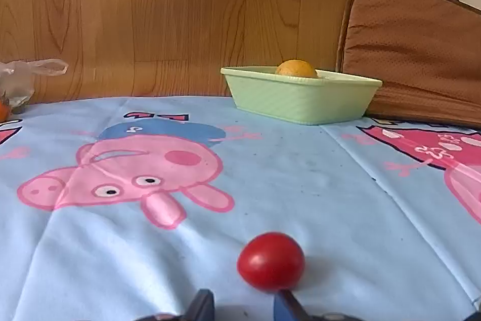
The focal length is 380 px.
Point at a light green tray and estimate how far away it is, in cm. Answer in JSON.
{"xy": [298, 98], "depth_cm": 39.9}
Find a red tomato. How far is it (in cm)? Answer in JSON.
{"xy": [271, 261], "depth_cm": 16.8}
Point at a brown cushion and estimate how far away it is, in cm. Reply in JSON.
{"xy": [428, 51], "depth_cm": 57.8}
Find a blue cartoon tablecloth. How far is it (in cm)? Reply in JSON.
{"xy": [291, 178], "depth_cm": 28.5}
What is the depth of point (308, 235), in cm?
22.1
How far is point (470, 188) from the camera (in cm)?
29.1
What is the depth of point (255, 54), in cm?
58.3
